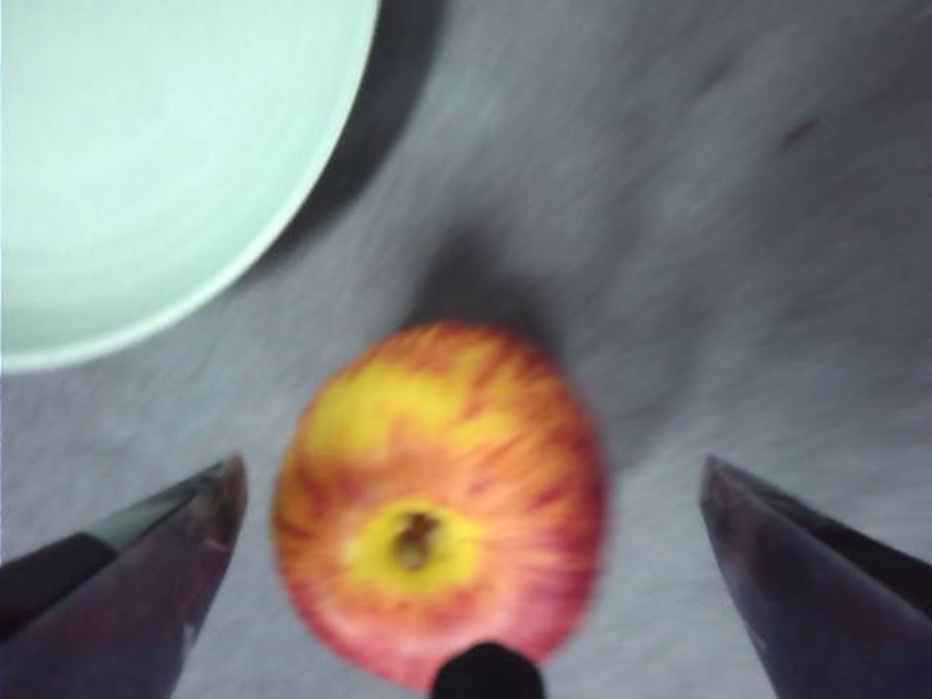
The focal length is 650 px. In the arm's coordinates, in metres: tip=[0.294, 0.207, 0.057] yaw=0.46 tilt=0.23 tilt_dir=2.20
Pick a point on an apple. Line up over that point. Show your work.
Apple: at (439, 508)
Where the gripper would land: (476, 474)
Offset right in the picture ~ -0.006 m
Offset up in the picture ~ -0.001 m
Picture right, in the arm's axes = (cos(yaw), sin(yaw)) = (cos(0.46), sin(0.46)) = (0.896, 0.444)
Picture up, in the arm's axes = (-sin(yaw), cos(yaw)) = (-0.444, 0.896)
Move = offset right * picture right + offset up * picture up = -0.006 * (0.896, 0.444) + (-0.001) * (-0.444, 0.896) = (-0.005, -0.004) m
New position = tip + move = (0.294, 0.207) + (-0.005, -0.004) = (0.289, 0.203) m
Distance to move = sqrt((-0.005)**2 + (-0.004)**2) = 0.006 m
Lined up to begin with (within 0.02 m)? 0.006 < 0.02, so yes
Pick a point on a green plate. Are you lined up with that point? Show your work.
Green plate: at (172, 127)
Where the gripper would land: (476, 474)
Offset right in the picture ~ -0.080 m
Offset up in the picture ~ 0.074 m
Picture right, in the arm's axes = (cos(yaw), sin(yaw)) = (cos(0.46), sin(0.46)) = (0.896, 0.444)
Picture up, in the arm's axes = (-sin(yaw), cos(yaw)) = (-0.444, 0.896)
Move = offset right * picture right + offset up * picture up = -0.080 * (0.896, 0.444) + 0.074 * (-0.444, 0.896) = (-0.105, 0.031) m
New position = tip + move = (0.294, 0.207) + (-0.105, 0.031) = (0.189, 0.238) m
Distance to move = sqrt((-0.105)**2 + 0.031**2) = 0.109 m
Lined up (within 0.02 m)? 0.109 >= 0.02, so no
